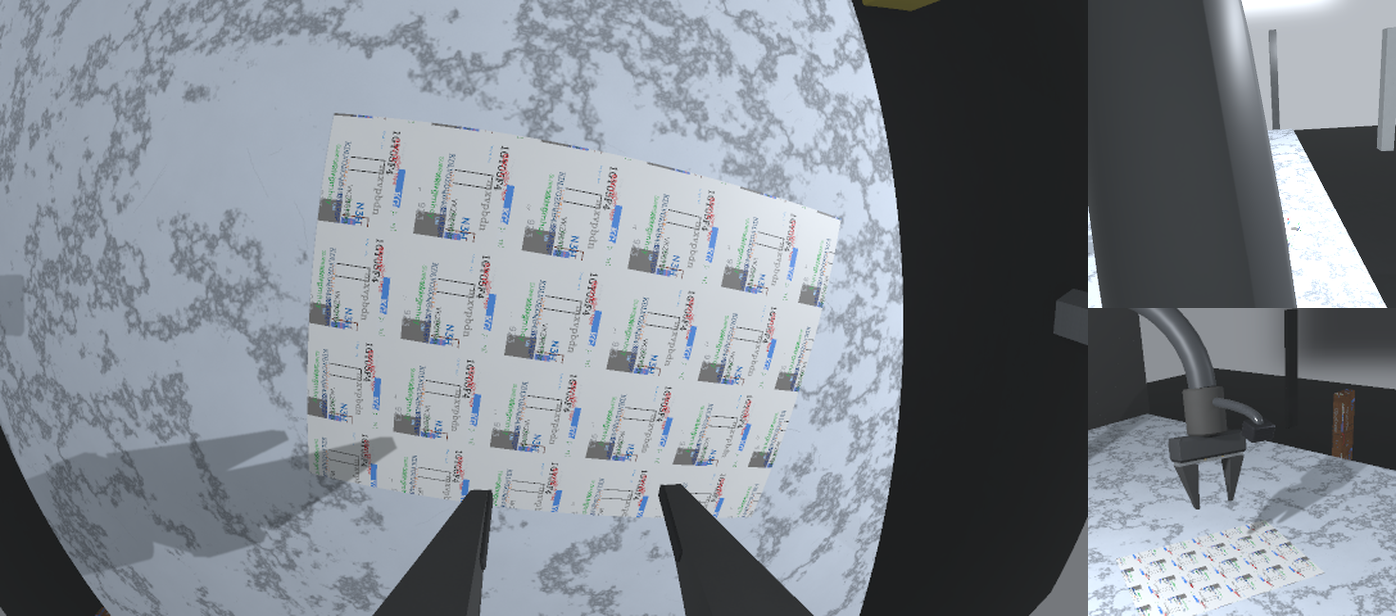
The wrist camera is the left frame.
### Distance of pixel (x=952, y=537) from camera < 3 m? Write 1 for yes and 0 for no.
1

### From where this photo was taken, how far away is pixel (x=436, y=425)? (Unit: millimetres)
251 mm

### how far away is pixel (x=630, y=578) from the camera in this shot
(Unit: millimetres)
288 mm

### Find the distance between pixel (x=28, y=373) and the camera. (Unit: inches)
8.6 in

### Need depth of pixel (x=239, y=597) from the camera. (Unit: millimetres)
273 mm

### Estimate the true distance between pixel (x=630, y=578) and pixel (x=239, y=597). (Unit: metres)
0.312 m

